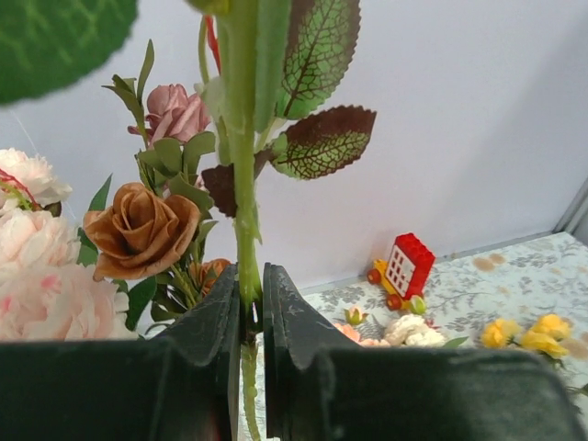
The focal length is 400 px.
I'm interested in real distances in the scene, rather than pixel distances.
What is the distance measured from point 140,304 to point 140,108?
0.122 metres

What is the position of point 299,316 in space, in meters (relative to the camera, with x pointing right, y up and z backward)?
(0.001, -0.022, -0.092)

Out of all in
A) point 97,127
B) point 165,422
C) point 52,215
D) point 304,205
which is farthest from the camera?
point 304,205

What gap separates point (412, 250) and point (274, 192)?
9.67 inches

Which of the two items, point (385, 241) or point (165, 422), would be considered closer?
point (165, 422)

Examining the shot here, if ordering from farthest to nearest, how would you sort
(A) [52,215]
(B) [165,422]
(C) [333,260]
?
(C) [333,260], (A) [52,215], (B) [165,422]

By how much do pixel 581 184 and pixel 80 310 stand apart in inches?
38.05

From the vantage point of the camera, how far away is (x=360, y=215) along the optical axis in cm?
66.5

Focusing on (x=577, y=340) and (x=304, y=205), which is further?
(x=577, y=340)

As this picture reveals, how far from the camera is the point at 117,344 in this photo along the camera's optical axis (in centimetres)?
3.2

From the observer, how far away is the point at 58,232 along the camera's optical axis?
0.234 meters

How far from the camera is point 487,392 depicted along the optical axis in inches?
1.25

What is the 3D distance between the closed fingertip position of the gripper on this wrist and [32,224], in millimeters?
173

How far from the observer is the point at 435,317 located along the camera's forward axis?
0.697 m

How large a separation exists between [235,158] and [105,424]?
0.233ft

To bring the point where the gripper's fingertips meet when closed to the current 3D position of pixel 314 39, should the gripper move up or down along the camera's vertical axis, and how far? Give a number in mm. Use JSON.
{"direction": "up", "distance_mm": 61}

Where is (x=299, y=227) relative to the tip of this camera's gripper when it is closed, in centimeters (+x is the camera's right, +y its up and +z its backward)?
(2.2, 0.9, -48.1)

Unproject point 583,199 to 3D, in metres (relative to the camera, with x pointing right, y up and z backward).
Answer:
(0.603, 0.043, -0.867)

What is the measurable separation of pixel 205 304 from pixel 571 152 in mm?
871

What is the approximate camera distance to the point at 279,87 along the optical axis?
88 mm

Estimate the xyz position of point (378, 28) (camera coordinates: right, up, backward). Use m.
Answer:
(0.101, 0.231, -0.483)

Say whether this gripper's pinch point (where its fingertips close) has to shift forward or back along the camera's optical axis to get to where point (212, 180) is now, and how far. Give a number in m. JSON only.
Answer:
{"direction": "back", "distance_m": 0.048}

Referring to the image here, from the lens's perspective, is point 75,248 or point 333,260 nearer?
point 75,248

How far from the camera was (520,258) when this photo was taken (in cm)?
82.8

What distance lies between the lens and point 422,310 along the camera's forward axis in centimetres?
65.4

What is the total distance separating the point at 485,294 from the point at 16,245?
29.35 inches

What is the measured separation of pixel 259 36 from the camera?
7.6 centimetres
